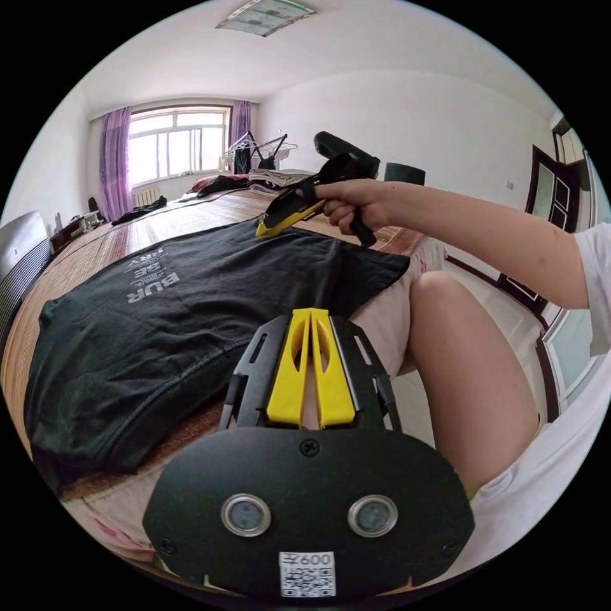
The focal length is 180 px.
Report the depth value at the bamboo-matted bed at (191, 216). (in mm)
679mm.
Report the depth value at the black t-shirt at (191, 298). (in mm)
236mm.
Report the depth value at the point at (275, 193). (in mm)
978mm.
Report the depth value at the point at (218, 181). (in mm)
1159mm.
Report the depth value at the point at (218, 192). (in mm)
1186mm.
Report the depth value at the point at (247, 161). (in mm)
2489mm.
